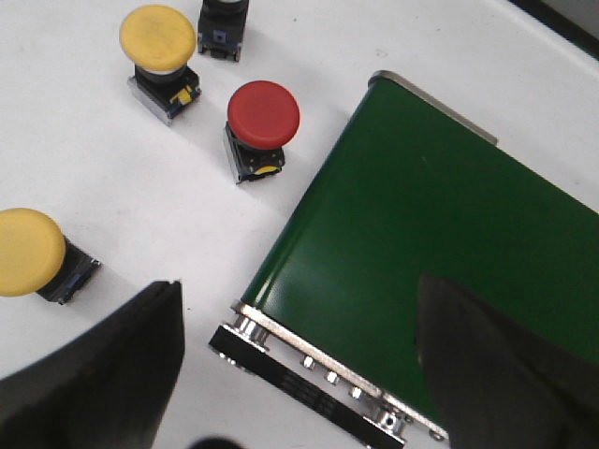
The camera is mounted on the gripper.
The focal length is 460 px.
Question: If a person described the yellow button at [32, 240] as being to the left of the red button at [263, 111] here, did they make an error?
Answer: no

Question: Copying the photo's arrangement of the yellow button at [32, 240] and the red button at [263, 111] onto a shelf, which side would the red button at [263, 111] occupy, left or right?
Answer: right

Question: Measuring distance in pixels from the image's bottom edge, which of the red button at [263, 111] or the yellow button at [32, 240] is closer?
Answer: the yellow button

